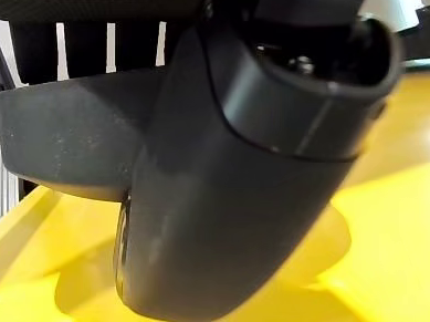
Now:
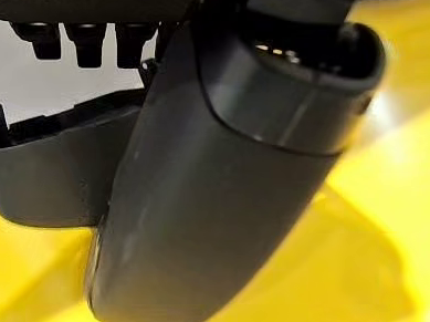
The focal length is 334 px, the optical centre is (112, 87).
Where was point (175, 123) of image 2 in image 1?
on the gripper
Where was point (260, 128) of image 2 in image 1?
on the gripper
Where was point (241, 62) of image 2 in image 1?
on the gripper
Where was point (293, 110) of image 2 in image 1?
on the gripper
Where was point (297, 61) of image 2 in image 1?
on the gripper
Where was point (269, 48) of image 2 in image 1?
on the gripper
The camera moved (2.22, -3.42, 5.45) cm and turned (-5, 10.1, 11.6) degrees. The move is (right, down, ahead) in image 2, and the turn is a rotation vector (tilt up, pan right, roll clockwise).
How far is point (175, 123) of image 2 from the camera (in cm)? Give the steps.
Match in image 1: it moves with the camera, so can't triangulate
Estimated depth ≈ 6.7 cm
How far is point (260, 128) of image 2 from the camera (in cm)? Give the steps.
Match in image 1: it moves with the camera, so can't triangulate
Estimated depth ≈ 5.6 cm
